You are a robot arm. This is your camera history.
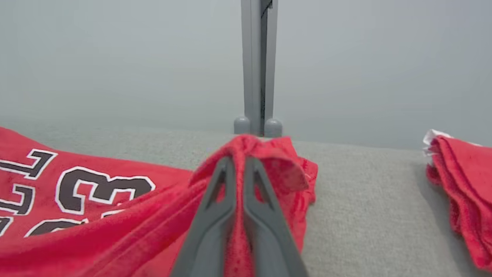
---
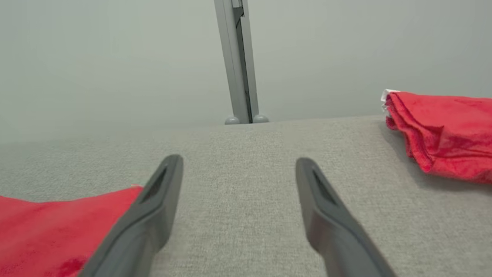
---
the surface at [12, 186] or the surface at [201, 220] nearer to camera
the surface at [201, 220]
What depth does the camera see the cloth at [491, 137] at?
approx. 232 millimetres
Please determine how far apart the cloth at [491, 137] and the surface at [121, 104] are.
approx. 740 millimetres
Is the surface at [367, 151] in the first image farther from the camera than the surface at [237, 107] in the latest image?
nope
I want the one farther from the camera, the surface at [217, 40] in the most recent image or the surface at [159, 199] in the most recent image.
the surface at [217, 40] in the most recent image
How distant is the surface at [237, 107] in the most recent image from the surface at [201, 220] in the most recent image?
approx. 500 millimetres
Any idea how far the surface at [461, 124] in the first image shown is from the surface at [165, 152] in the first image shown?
approx. 573 millimetres
